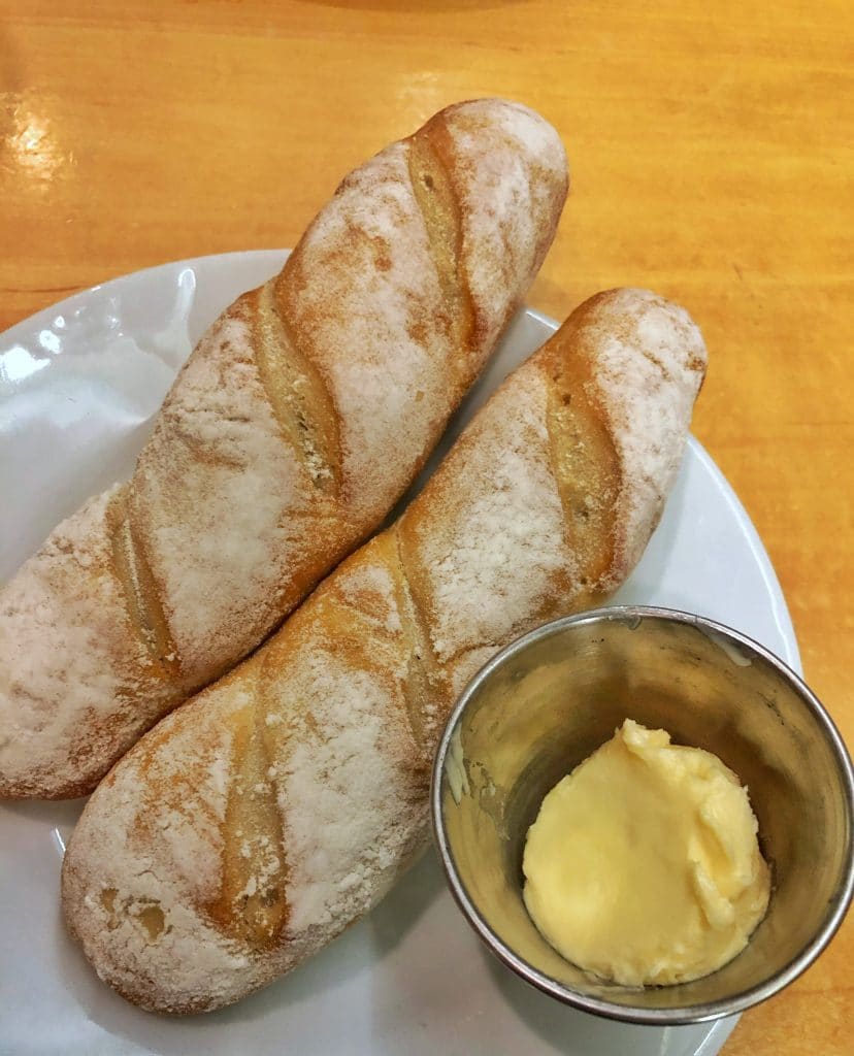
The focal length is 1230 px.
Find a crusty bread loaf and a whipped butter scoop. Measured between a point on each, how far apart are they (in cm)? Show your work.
Crusty bread loaf: at (379, 675), depth: about 22.4 cm
Whipped butter scoop: at (647, 863), depth: about 20.0 cm
Difference across the image: about 5.2 cm
Depth difference = 22.4 - 20.0 = 2.4 cm
Total distance = sqrt(difference across the image^2 + depth difference^2) = sqrt(5.2^2 + 2.4^2) = 5.7 cm
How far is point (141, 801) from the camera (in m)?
0.221
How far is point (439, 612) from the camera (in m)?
0.227
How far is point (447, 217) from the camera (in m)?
0.251
